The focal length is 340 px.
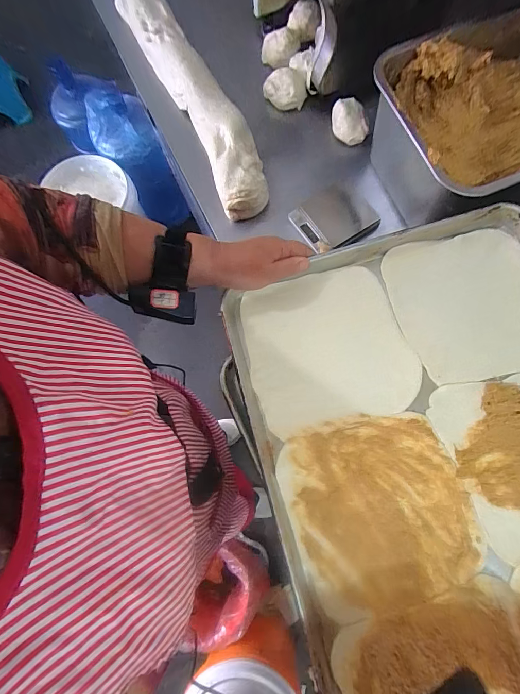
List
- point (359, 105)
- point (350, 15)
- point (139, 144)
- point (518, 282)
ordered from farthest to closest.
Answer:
1. point (139, 144)
2. point (359, 105)
3. point (350, 15)
4. point (518, 282)

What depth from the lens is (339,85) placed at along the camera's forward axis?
2.167 ft

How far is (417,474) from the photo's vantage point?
353mm

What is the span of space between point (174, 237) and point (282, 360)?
0.184 m

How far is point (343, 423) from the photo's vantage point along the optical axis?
38.3 centimetres

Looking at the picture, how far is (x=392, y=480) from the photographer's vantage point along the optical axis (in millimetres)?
356

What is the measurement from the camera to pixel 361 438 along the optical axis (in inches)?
14.72

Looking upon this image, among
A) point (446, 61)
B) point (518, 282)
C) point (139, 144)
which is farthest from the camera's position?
point (139, 144)

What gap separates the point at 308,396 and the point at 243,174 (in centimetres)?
40.8

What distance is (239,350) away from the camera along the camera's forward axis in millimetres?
408

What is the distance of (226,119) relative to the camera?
1.972 ft

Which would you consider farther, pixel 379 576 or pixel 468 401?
pixel 468 401

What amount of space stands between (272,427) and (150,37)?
2.458 ft

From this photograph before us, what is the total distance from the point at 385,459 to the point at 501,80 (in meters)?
0.643

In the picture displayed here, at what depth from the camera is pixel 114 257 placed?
36.6cm

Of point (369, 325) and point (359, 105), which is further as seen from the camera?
point (359, 105)

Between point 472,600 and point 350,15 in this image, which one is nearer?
point 472,600

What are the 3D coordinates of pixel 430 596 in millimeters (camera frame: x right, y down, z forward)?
(177, 257, 315)

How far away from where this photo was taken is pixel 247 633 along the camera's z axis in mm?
904

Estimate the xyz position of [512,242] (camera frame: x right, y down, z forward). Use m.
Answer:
(0.326, -0.131, 0.419)

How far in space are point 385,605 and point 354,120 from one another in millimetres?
741

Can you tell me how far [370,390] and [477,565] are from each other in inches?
8.36

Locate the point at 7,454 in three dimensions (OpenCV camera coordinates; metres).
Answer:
(-0.127, 0.057, 0.180)
